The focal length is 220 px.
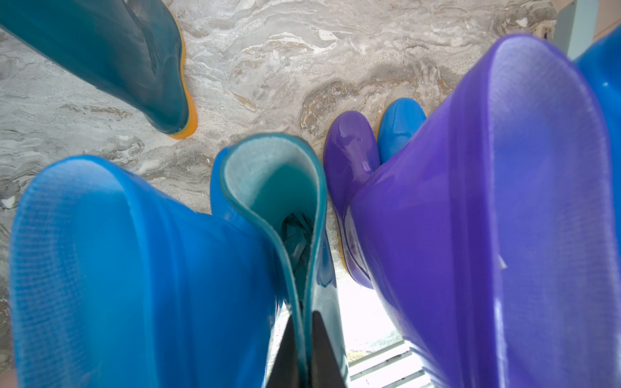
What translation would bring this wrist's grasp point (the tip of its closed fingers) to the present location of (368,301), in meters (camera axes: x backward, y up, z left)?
(-0.237, -0.097, -0.097)

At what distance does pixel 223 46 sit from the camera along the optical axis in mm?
379

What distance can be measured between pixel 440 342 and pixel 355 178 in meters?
0.20

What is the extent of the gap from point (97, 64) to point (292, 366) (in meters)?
0.27

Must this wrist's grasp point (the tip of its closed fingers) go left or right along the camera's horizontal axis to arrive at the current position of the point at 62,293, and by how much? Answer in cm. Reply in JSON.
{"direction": "left", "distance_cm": 9.2}

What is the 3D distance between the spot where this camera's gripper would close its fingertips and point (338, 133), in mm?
272

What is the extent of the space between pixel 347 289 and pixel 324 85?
1.041ft

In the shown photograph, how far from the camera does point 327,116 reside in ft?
1.21

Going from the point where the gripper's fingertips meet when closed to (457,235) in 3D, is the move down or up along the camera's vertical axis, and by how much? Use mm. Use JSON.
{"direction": "up", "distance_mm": 36}

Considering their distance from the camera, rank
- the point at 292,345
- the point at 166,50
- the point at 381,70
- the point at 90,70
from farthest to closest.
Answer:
1. the point at 381,70
2. the point at 166,50
3. the point at 90,70
4. the point at 292,345

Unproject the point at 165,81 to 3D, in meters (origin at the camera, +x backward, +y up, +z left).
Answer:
(-0.294, 0.148, 0.189)

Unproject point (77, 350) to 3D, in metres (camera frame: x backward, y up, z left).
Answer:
(-0.082, -0.054, 0.086)

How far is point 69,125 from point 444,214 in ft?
1.78

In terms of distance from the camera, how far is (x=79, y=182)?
0.272 feet

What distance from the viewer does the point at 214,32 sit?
1.254ft

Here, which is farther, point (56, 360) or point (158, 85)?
point (158, 85)

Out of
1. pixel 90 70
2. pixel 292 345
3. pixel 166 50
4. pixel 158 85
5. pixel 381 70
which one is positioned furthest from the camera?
pixel 381 70

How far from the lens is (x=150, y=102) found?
26.8 centimetres

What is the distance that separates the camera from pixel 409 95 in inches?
14.82

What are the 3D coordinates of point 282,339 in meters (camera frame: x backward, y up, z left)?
(-0.079, -0.048, 0.008)

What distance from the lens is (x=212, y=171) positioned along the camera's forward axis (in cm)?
32.7

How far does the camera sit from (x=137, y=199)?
0.248 feet

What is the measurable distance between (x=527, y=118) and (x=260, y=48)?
1.309 feet

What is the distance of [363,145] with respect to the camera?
31.1 cm

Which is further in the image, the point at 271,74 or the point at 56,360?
the point at 271,74

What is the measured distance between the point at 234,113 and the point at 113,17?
17.6 cm
